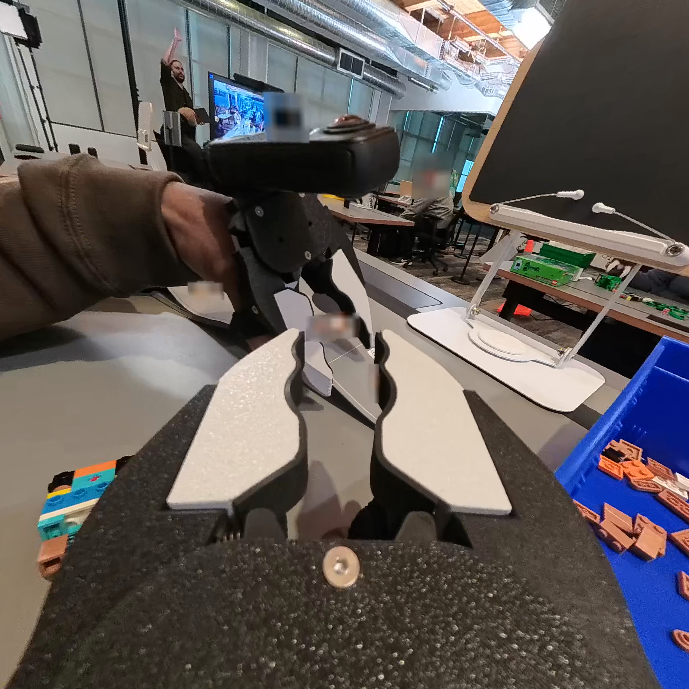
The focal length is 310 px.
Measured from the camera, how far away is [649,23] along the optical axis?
34.2 centimetres

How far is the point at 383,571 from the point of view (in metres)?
0.049

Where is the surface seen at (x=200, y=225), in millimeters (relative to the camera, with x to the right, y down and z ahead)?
(-101, -82, 216)

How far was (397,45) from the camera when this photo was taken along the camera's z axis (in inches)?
195.35

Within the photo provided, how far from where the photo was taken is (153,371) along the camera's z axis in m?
0.259

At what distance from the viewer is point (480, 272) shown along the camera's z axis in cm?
466.6

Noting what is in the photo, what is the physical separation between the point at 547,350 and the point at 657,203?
0.195m

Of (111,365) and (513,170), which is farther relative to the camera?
(513,170)

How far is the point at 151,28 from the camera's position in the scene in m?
4.580

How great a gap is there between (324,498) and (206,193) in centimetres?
22.2

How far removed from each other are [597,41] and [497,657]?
580mm

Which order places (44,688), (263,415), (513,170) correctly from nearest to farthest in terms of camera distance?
(44,688), (263,415), (513,170)

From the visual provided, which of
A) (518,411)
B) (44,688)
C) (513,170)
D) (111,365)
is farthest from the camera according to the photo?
(513,170)

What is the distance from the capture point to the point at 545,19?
10.432 feet

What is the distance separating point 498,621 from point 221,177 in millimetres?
220

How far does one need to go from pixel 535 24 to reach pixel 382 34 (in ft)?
7.761

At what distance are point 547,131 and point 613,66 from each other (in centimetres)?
7.6

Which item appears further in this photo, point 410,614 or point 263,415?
point 263,415

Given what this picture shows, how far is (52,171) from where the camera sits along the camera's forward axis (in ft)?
0.655

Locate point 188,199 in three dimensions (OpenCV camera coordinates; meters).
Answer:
(-0.109, -0.100, 0.216)

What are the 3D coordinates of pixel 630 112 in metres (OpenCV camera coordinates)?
(0.308, -0.249, 0.343)

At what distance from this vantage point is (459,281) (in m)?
3.953

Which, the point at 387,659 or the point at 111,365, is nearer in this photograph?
the point at 387,659
